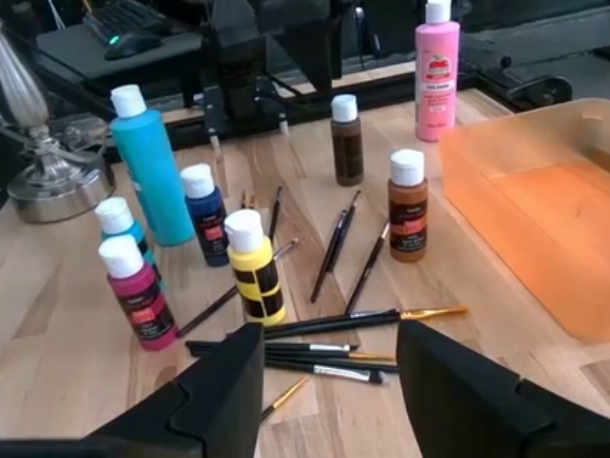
**If the gripper picked up the yellow bottle at 248,242, would it bring it closer to the camera or farther from the camera to place it at the pink-red bottle at 438,33?**
farther

**Does the width of the yellow bottle at 248,242 fall short of 5.7 cm? Write 1 for yes and 0 for no.**
1

**Moving the pink-red bottle at 438,33 toward the yellow bottle at 248,242: is that a move to the left or to the right in this view?**
left

**Which side is the yellow bottle at 248,242 on compared to the brown bottle at 407,185 in the image, right or left?**
left

